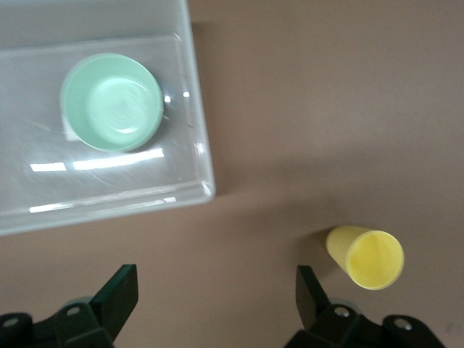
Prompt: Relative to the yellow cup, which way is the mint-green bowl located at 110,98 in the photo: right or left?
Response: left

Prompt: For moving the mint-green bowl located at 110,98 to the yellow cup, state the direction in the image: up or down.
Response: down

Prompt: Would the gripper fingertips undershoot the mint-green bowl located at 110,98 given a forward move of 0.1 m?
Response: yes

